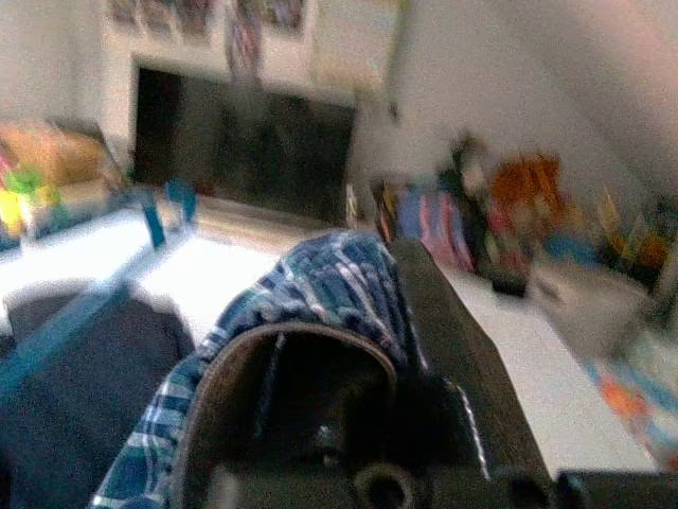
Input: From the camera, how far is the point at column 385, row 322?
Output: 6.3 centimeters, roughly.
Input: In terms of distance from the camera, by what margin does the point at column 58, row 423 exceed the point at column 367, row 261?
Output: The point at column 58, row 423 is 19.7 centimeters farther back.
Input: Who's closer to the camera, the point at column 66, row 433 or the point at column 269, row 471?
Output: Pretty sure it's the point at column 269, row 471.
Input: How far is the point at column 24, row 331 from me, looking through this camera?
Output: It's 33.6 centimeters away.
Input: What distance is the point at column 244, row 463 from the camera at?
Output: It's about 5.7 centimeters away.
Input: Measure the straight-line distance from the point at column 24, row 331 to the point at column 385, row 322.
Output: Roughly 37.6 centimeters in a straight line.
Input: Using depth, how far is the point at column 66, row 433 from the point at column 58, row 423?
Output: The distance is about 0.9 centimeters.
